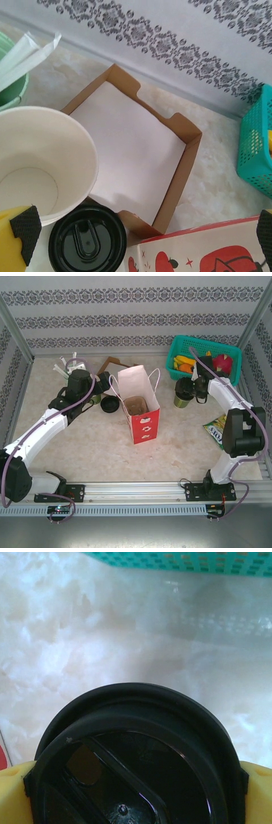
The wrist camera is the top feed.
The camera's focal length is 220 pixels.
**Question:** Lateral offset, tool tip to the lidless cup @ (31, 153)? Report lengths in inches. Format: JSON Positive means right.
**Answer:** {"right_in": -4.6}

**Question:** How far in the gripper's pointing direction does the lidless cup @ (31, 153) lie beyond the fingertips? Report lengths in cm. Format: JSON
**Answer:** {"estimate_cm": 12.3}

